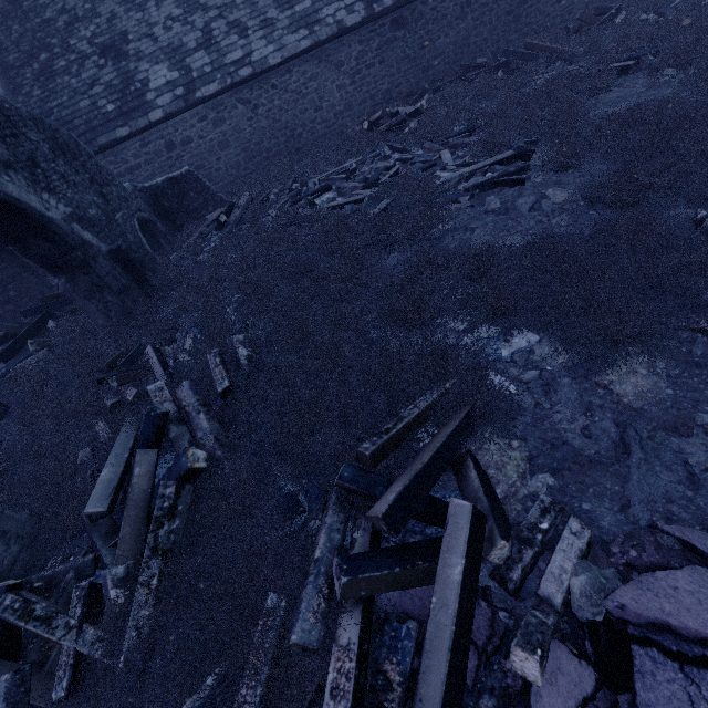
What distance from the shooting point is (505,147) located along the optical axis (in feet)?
23.2

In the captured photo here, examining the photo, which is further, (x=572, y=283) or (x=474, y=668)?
(x=572, y=283)

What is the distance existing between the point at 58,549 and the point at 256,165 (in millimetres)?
12397

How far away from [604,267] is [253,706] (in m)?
4.75

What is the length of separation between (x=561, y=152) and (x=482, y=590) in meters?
6.73

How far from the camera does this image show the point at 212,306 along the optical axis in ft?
20.4

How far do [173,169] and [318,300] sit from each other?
9.99 meters

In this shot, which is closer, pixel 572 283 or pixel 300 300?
pixel 572 283

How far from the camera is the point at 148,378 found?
213 inches

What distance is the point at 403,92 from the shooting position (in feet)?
41.1

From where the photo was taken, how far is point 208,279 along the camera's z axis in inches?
287

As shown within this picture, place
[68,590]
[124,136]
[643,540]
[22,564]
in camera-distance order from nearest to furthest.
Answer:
1. [643,540]
2. [68,590]
3. [22,564]
4. [124,136]

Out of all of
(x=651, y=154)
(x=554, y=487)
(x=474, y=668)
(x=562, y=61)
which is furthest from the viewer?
(x=562, y=61)

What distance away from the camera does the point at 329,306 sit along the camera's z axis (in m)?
5.14

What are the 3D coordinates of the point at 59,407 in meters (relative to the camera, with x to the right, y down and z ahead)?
(-4.60, 0.84, 5.53)

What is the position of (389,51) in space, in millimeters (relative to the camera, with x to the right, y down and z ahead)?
(1193, -10043, 11750)

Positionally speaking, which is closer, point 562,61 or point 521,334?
point 521,334

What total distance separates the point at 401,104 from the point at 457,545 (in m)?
14.0

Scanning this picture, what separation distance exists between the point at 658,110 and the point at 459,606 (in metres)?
8.03

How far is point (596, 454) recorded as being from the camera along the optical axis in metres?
2.84

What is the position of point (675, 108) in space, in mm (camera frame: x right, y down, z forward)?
(5337, -4069, 5879)

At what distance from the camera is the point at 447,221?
605 centimetres

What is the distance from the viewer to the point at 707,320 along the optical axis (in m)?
3.19
